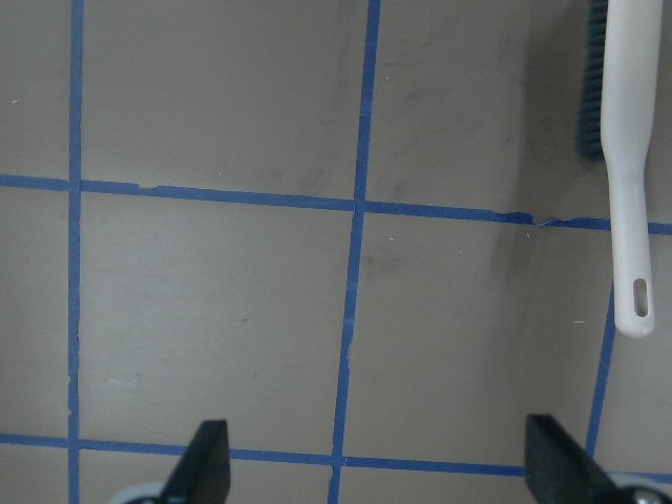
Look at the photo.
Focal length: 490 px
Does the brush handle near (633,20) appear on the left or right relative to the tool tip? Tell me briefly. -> Confirmed: right.
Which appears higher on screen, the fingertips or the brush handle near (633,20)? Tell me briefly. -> In the photo, the brush handle near (633,20) appears higher than the fingertips.
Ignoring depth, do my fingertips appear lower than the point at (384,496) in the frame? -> No.
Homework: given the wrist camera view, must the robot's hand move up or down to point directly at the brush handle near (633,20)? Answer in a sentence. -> Go up to aim at the brush handle near (633,20).
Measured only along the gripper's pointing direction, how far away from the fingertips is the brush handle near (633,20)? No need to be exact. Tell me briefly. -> 21 centimetres forward.
